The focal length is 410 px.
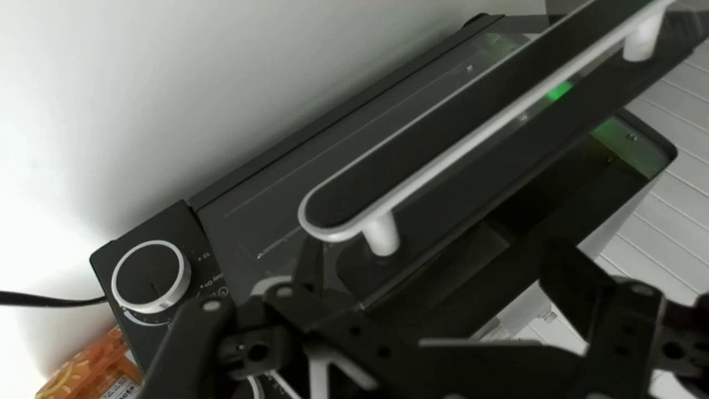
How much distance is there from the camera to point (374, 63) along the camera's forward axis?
1.080 feet

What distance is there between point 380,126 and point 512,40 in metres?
0.131

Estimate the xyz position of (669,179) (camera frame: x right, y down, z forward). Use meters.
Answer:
(0.365, -0.025, 0.475)

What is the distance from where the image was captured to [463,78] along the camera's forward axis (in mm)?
326

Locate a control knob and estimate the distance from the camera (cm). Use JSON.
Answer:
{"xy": [149, 274], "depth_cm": 24.1}

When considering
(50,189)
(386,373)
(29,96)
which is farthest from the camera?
(50,189)

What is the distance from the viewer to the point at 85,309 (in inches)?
12.32

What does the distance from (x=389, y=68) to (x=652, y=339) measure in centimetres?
29.3

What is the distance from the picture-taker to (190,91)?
0.254 metres

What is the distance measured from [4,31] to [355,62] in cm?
20.9

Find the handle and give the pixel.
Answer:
(443, 133)

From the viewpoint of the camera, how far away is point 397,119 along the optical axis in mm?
311

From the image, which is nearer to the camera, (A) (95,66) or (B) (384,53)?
(A) (95,66)

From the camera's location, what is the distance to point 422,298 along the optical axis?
45.3cm

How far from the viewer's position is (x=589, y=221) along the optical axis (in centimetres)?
25.8

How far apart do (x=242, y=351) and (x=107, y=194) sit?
8.23 inches

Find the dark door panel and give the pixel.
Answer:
(454,191)

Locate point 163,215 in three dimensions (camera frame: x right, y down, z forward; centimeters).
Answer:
(-13.1, 1.0, 27.5)

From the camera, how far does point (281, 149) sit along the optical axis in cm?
30.4

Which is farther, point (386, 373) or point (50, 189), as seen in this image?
point (50, 189)
